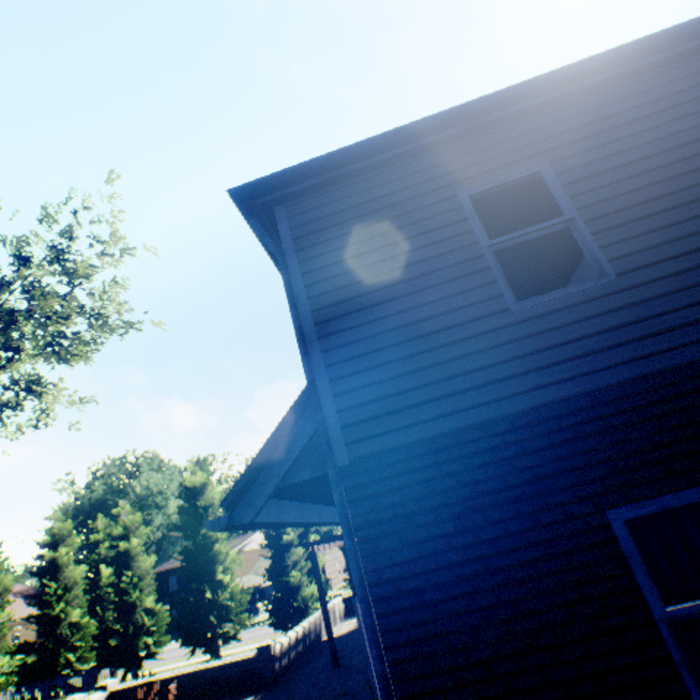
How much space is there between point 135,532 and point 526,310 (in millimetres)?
34869

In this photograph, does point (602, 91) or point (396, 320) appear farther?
point (602, 91)

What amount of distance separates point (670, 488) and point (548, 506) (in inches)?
37.7

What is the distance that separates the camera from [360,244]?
5.36m

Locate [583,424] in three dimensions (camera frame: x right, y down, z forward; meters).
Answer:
(2.07, 0.65, 4.34)

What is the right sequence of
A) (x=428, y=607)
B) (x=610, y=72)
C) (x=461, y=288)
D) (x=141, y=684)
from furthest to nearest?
1. (x=141, y=684)
2. (x=610, y=72)
3. (x=461, y=288)
4. (x=428, y=607)

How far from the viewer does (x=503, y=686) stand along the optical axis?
3834 millimetres

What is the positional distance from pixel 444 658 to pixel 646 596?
1630 mm

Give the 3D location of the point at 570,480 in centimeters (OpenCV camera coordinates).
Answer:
(188, 110, 421)

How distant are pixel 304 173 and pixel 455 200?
1.77 m

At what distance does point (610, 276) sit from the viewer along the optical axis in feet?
15.5

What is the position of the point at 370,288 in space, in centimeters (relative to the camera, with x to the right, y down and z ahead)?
(21, -69, 515)

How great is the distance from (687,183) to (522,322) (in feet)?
7.39

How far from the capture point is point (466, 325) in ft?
15.8

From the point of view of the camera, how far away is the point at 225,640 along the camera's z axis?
29.4 metres

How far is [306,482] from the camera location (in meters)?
5.05

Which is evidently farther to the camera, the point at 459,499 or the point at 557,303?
the point at 557,303

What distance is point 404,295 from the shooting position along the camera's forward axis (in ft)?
16.6

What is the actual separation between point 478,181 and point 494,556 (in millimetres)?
3866

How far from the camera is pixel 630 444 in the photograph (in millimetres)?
4221

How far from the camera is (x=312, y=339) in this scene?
505 centimetres

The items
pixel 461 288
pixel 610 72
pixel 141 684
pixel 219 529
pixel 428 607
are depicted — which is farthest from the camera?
pixel 141 684

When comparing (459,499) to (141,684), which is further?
(141,684)
